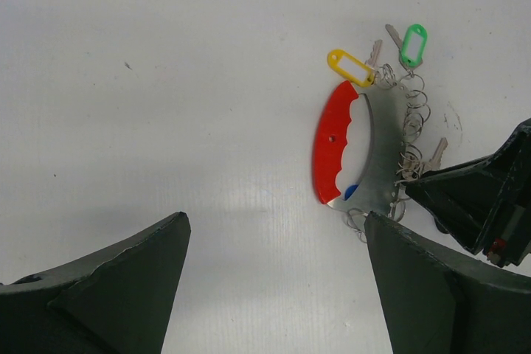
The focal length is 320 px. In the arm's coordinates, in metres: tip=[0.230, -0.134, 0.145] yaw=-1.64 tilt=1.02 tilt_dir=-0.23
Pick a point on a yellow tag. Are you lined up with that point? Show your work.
Yellow tag: at (351, 66)
Where the gripper would land if lowered vertically: (243, 219)
Error right in the image ≈ 0.099 m
Error up in the image ≈ 0.145 m
Image right, in the arm's axes = (cos(yaw), sin(yaw)) = (cos(-1.64), sin(-1.64)) = (-0.069, -0.998)
Image up, in the arm's axes = (-sin(yaw), cos(yaw)) = (0.998, -0.069)
Move = error right × image right + error up × image up = 0.099 × (-0.069, -0.998) + 0.145 × (0.998, -0.069) = (0.138, -0.109) m
Target = tip + move = (0.230, -0.134) + (0.138, -0.109) = (0.368, -0.243) m
Distance to move = √(0.138² + (-0.109)²) = 0.176 m
Lined up (within 0.02 m)? 0.176 ≥ 0.02, so no
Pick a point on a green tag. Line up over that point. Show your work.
Green tag: at (413, 44)
Where the gripper would land if lowered vertically: (243, 219)
Error right in the image ≈ 0.169 m
Error up in the image ≈ 0.178 m
Image right, in the arm's axes = (cos(yaw), sin(yaw)) = (cos(-1.64), sin(-1.64)) = (-0.069, -0.998)
Image up, in the arm's axes = (-sin(yaw), cos(yaw)) = (0.998, -0.069)
Move = error right × image right + error up × image up = 0.169 × (-0.069, -0.998) + 0.178 × (0.998, -0.069) = (0.166, -0.181) m
Target = tip + move = (0.230, -0.134) + (0.166, -0.181) = (0.396, -0.315) m
Distance to move = √(0.166² + (-0.181)²) = 0.246 m
Lined up already (within 0.02 m)? 0.246 ≥ 0.02, so no
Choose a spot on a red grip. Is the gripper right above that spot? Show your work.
Red grip: at (331, 147)
Where the gripper would land if lowered vertically: (243, 219)
Error right in the image ≈ 0.079 m
Error up in the image ≈ 0.066 m
Image right, in the arm's axes = (cos(yaw), sin(yaw)) = (cos(-1.64), sin(-1.64)) = (-0.069, -0.998)
Image up, in the arm's axes = (-sin(yaw), cos(yaw)) = (0.998, -0.069)
Move = error right × image right + error up × image up = 0.079 × (-0.069, -0.998) + 0.066 × (0.998, -0.069) = (0.060, -0.083) m
Target = tip + move = (0.230, -0.134) + (0.060, -0.083) = (0.290, -0.217) m
Distance to move = √(0.060² + (-0.083)²) = 0.102 m
Lined up (within 0.02 m)? 0.102 ≥ 0.02, so no
